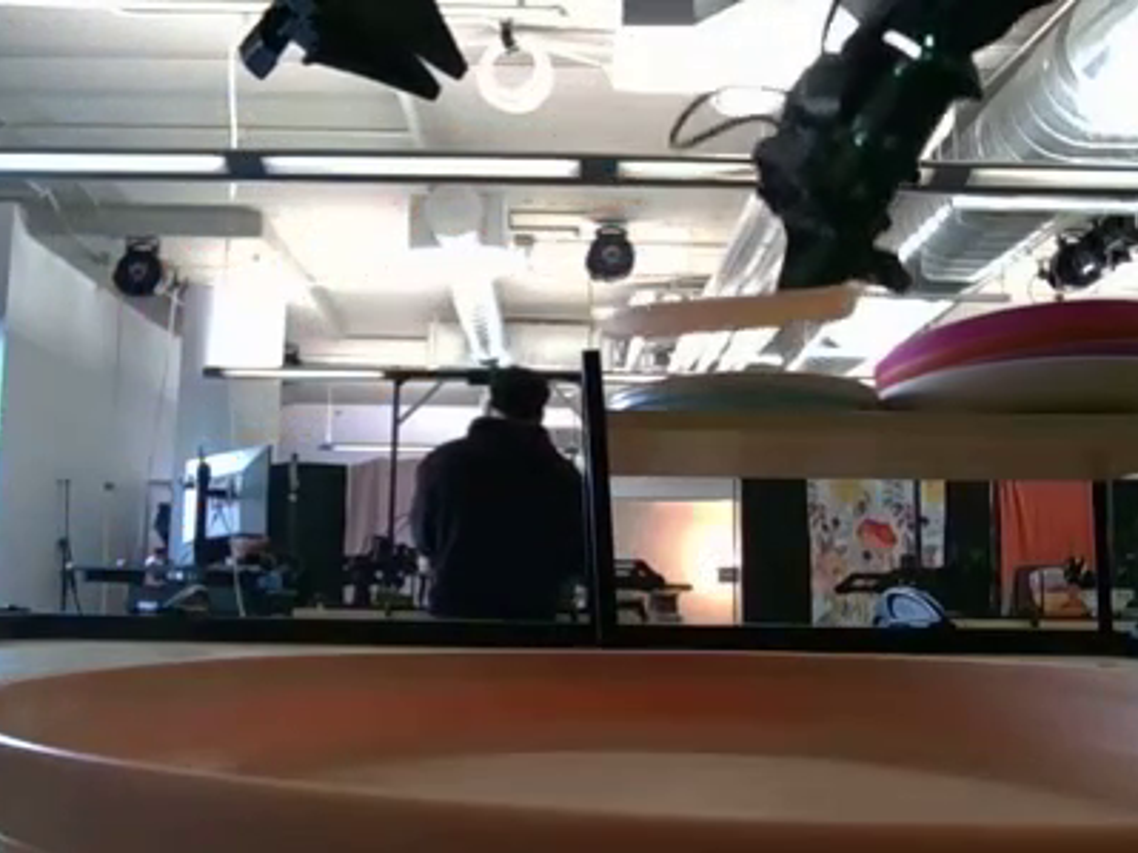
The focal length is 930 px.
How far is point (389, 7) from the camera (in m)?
0.493
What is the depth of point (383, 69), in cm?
54.6
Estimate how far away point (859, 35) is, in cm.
69.7
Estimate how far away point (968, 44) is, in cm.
68.4
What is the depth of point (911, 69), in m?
0.677
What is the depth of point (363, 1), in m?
0.488
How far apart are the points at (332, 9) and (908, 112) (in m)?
0.409
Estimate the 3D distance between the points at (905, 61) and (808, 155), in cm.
13.6
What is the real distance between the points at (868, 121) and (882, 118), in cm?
1.0
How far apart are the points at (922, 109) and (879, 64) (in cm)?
7.7
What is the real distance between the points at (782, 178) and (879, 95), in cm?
8.7
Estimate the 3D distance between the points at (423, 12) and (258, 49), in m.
0.107
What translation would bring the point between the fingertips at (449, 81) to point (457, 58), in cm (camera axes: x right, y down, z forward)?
0.7, -0.5, -1.7
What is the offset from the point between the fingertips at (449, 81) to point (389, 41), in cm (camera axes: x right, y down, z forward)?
-3.5, -2.0, -0.8
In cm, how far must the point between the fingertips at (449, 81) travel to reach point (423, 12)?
4.5
